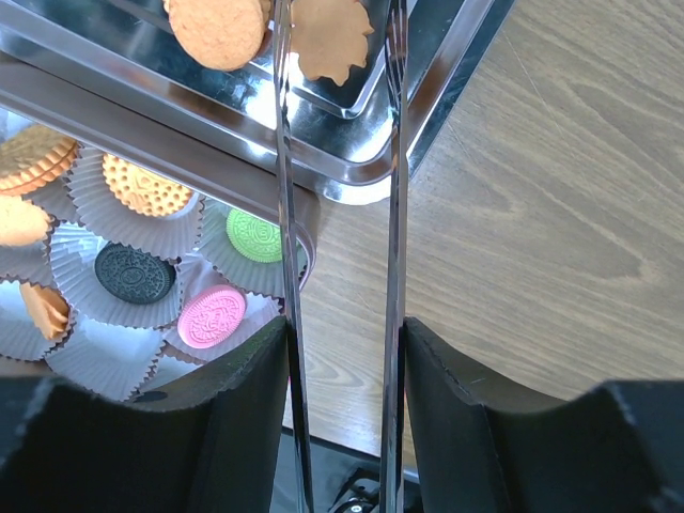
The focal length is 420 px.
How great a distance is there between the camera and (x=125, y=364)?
0.972 feet

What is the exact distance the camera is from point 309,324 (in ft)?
0.992

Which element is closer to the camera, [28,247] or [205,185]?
[205,185]

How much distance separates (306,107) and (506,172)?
0.122 meters

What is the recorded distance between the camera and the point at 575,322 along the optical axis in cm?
30.4

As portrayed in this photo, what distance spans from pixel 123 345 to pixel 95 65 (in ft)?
0.610

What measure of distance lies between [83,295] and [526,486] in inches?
10.91

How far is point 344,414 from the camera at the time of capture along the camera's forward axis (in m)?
0.350

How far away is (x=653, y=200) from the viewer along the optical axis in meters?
0.256

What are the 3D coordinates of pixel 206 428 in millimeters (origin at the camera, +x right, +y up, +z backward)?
(-20, -24, -60)

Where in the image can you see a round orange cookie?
(219, 27)

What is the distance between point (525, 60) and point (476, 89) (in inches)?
1.09

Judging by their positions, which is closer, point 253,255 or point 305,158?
point 305,158

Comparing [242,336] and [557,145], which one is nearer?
[557,145]

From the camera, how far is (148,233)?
0.240 metres

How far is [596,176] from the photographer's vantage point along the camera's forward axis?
24.8cm

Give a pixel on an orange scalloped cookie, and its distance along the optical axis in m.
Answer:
(331, 37), 0.195 m

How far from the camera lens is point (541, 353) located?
0.318 meters

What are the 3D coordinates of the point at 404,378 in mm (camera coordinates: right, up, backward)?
(20, -41, -143)
